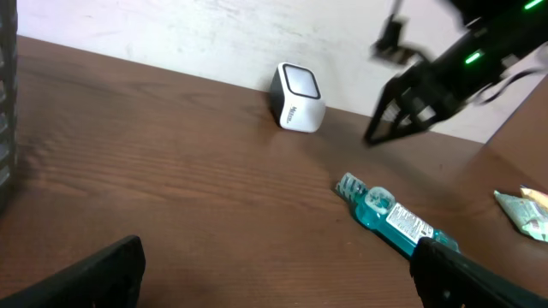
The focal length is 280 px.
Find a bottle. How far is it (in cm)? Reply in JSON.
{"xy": [379, 213], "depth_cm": 35.5}
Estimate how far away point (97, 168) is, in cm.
29.3
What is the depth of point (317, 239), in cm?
32.9
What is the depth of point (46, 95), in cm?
35.4
